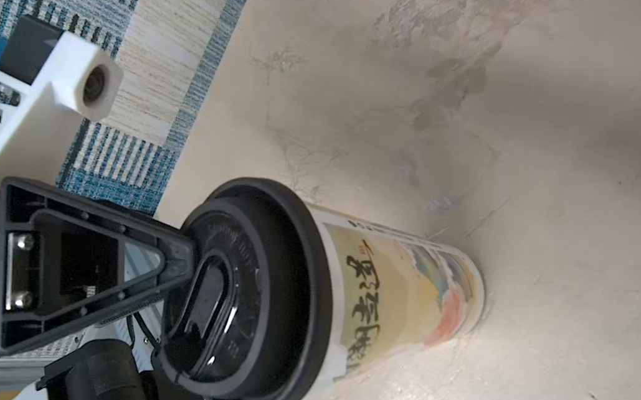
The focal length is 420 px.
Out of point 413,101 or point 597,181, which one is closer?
point 597,181

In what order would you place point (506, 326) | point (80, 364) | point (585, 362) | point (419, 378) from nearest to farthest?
point (585, 362)
point (506, 326)
point (419, 378)
point (80, 364)

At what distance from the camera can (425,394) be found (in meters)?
0.294

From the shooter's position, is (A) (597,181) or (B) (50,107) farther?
(A) (597,181)

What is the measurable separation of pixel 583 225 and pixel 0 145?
1.029 ft

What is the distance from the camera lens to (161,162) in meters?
0.644

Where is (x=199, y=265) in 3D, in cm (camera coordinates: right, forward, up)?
(-5.4, 17.8, -2.7)

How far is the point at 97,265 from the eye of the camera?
0.199 metres

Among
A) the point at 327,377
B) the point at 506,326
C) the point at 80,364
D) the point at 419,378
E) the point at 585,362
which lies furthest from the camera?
the point at 80,364

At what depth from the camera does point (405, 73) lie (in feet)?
1.191

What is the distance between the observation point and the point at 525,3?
0.314 metres

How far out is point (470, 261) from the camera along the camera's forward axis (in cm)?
29.0

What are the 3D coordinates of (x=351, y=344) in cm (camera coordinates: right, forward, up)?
(1.1, 16.5, -5.3)

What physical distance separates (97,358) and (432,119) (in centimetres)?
33.2

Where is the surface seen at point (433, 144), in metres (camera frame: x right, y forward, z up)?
(0.082, 0.334, 0.039)

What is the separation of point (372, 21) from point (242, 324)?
323 millimetres

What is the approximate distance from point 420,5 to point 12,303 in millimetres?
352

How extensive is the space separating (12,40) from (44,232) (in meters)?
0.098

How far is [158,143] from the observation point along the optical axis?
62.9 cm

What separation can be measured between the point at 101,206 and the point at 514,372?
248mm

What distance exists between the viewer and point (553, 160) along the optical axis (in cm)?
28.1

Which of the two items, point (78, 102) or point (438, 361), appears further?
point (438, 361)

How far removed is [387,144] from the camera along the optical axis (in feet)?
1.182
